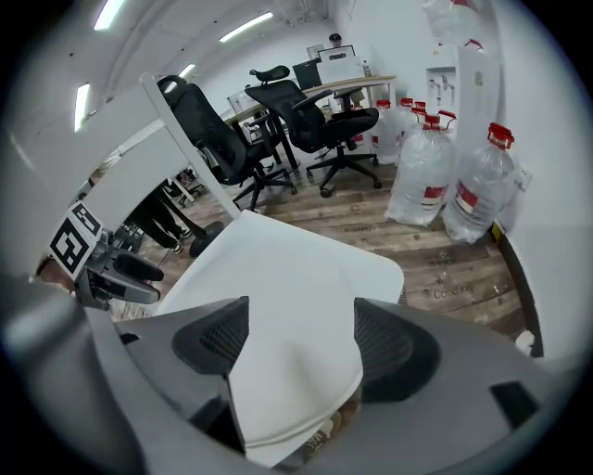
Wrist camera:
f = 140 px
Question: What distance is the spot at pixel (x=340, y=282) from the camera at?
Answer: approx. 17.0 cm

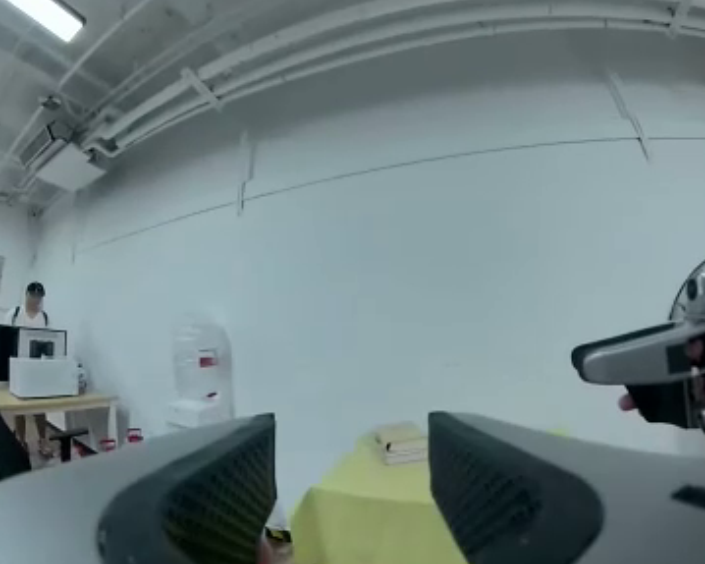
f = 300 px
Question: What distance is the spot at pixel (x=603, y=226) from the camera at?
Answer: approx. 123.6 cm

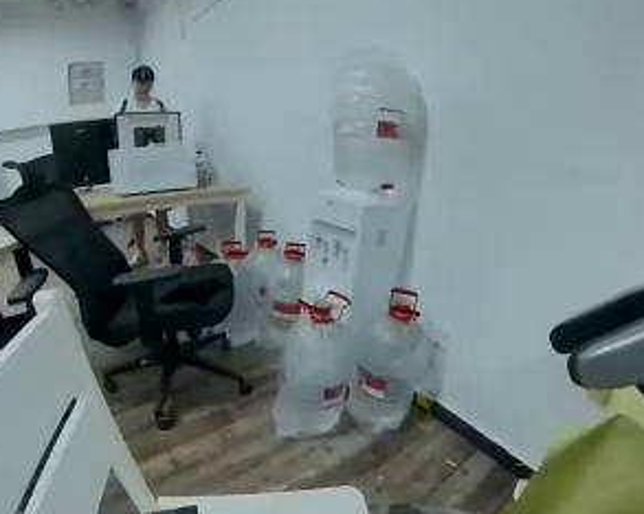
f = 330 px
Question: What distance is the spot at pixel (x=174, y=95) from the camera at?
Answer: approx. 333.8 cm

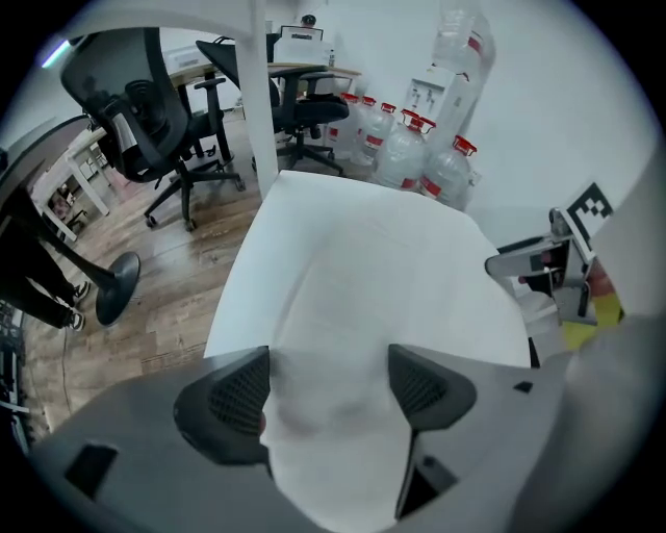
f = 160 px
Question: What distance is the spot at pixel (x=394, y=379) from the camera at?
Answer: approx. 8.0 cm

